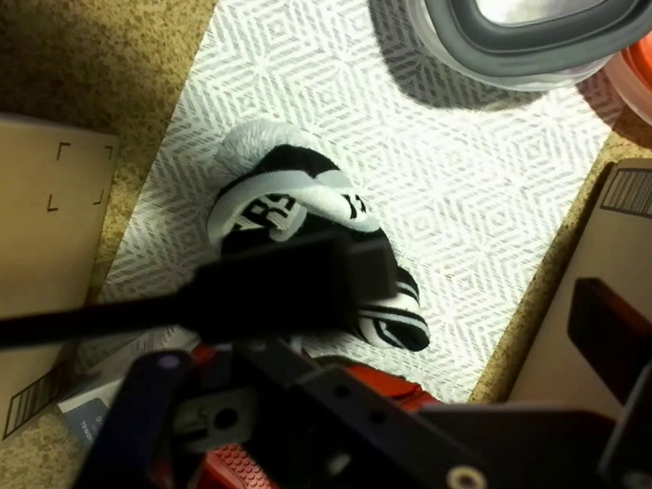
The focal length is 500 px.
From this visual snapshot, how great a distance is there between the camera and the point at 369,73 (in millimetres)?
436

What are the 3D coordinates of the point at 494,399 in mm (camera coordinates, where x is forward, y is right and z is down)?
(485, 166, 153)

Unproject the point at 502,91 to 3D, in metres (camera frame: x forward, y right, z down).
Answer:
(0.435, 0.156, -0.135)

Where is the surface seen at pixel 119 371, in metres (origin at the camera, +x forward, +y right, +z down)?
(0.451, -0.184, 0.114)

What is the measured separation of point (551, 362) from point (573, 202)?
0.146 metres

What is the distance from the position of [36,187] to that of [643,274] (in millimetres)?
431

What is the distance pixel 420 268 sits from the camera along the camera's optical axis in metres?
0.464

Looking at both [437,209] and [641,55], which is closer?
[641,55]

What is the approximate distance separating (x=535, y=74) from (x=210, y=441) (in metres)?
0.330

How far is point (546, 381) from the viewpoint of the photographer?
0.422 m

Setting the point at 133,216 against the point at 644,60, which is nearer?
the point at 644,60

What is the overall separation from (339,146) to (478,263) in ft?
0.553

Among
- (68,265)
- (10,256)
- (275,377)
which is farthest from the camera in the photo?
(68,265)

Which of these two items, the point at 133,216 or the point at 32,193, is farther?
the point at 133,216

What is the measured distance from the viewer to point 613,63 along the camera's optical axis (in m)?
0.385

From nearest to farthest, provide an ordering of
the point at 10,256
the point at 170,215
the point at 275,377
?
the point at 275,377 < the point at 10,256 < the point at 170,215

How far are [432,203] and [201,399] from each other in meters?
0.372

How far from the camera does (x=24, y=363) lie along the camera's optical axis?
0.400 metres

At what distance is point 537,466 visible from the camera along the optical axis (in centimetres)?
8.2

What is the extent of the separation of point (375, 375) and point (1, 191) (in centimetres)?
30.9

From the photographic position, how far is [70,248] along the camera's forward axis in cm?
42.2

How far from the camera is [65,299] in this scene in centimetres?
43.7

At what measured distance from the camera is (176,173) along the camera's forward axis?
0.454m
